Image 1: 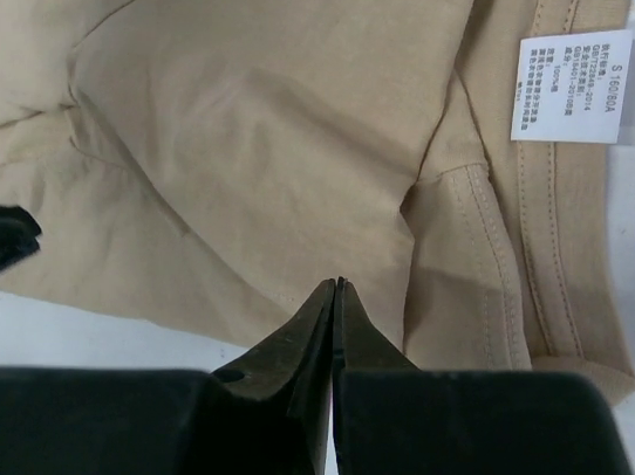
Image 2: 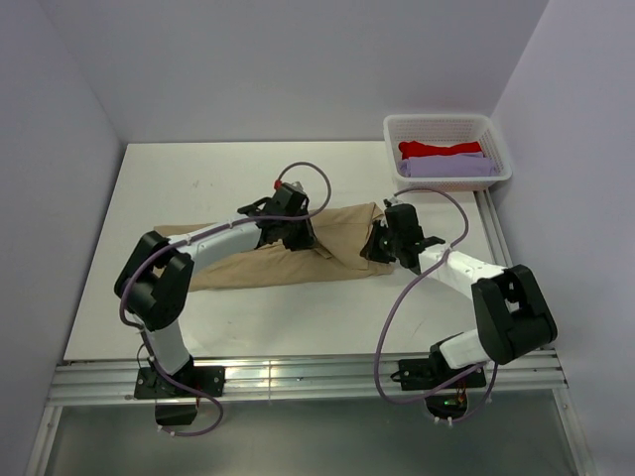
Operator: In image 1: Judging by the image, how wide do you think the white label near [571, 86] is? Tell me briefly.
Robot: 3.0 centimeters or so.
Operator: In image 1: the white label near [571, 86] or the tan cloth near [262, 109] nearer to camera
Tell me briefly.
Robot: The white label, it seems.
